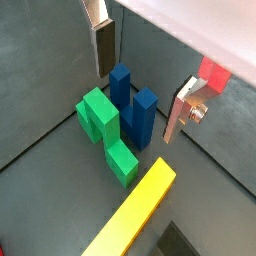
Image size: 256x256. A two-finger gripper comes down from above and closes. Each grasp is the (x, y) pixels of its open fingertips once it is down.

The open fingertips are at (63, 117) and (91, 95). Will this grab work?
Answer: No

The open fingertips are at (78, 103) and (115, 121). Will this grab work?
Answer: No

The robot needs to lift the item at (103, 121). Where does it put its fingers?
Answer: [[88, 139], [115, 103]]

